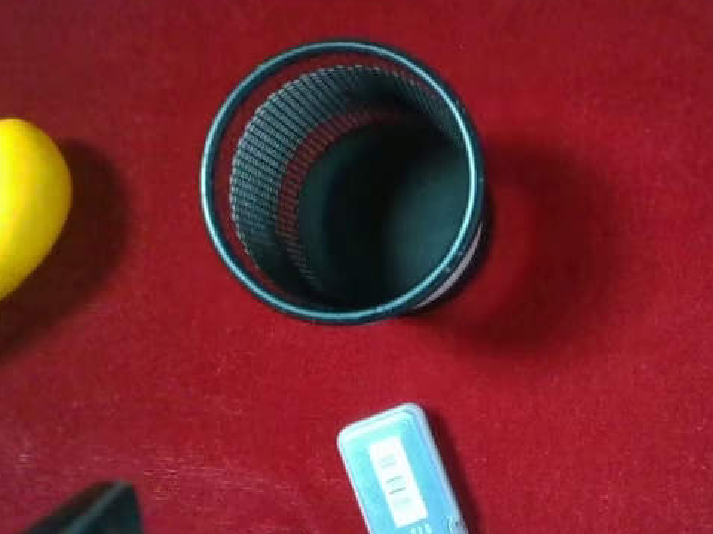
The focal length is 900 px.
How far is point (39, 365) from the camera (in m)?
0.384
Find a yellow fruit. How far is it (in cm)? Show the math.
Position in the image: (30, 190)
Endpoints: (30, 123), (30, 272)
Size in the image = 272 - 123 = 149 px
Actual size ≈ 5.8 cm
Depth = focal length × actual size / size in the image = 900 × 5.8 / 149 = 35.0 cm
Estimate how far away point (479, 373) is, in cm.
37.0
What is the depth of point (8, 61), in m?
0.389
